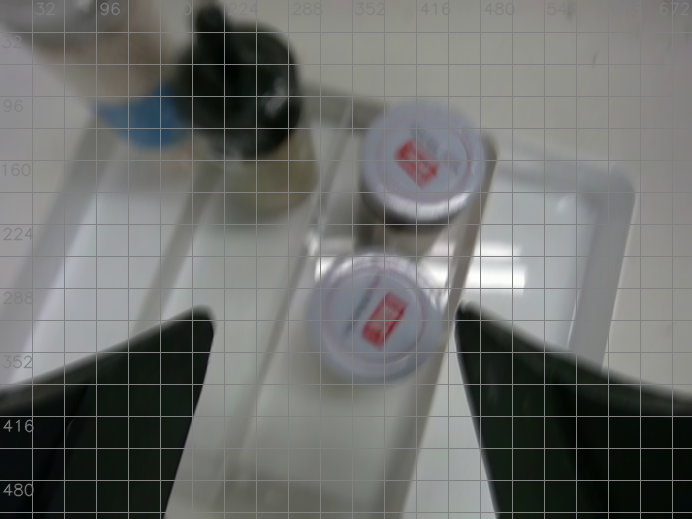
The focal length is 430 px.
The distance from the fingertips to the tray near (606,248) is 8.9in.
